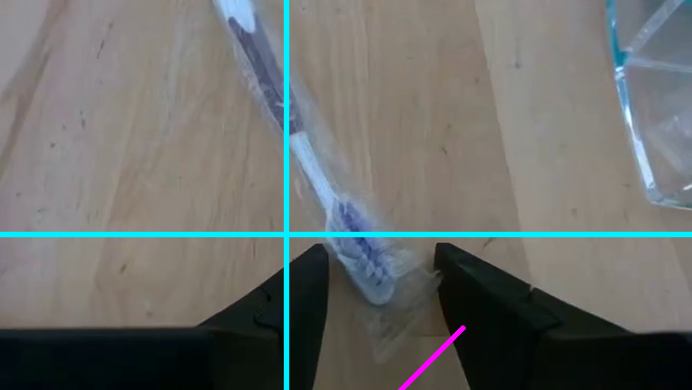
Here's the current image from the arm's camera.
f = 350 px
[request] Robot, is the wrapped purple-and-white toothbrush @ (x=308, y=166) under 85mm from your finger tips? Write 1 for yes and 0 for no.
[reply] 1
